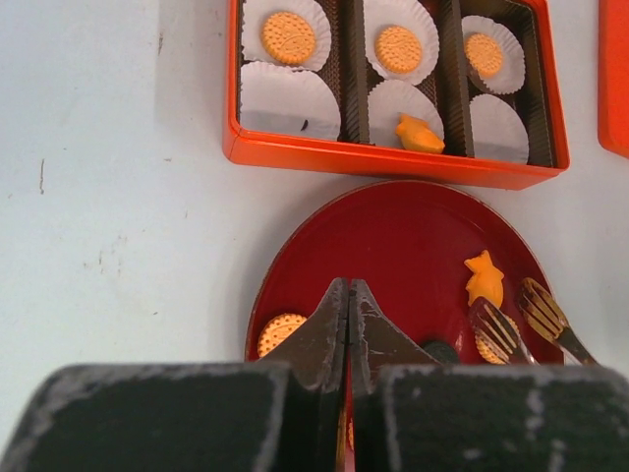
the surface at (538, 79) z distance from camera: 42 cm.
the surface at (204, 247) camera distance: 34 cm.
Distance (the surface at (538, 79), the surface at (494, 335)): 27 cm.
farther from camera (the surface at (241, 274) vs the surface at (593, 127)): The surface at (593, 127).
the surface at (598, 77) vs the surface at (494, 335) nearer camera: The surface at (494, 335).
the surface at (63, 68) depth from viewpoint: 33 cm.
the surface at (204, 247) to the surface at (593, 127) straight line: 48 cm.
spatial distance the surface at (598, 77) to the surface at (63, 68): 59 cm.
